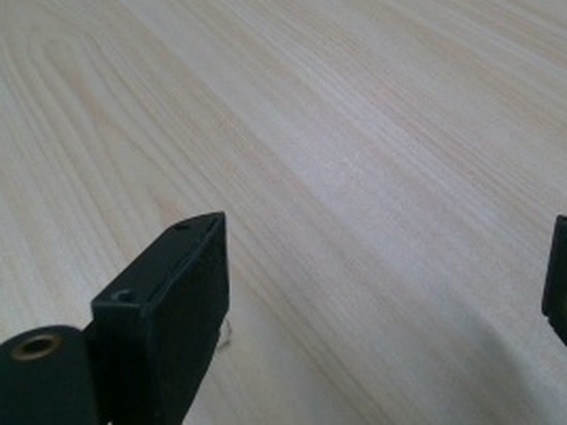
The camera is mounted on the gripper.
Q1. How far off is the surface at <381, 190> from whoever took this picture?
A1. 14cm

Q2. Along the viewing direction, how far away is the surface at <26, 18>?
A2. 22cm

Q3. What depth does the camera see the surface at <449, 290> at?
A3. 12cm

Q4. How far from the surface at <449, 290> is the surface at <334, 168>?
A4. 5cm

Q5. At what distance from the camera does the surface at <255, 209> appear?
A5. 15cm

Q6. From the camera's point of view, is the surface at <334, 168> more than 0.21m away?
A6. nope

